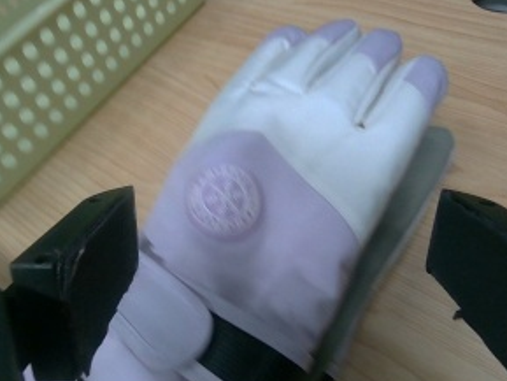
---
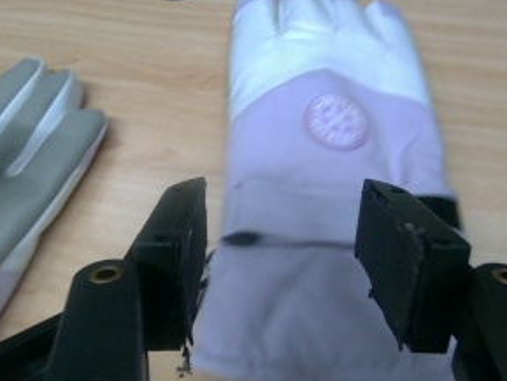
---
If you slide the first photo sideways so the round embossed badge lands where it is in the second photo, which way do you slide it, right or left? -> right
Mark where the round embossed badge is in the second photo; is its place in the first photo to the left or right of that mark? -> left
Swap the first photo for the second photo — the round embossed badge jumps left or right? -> right
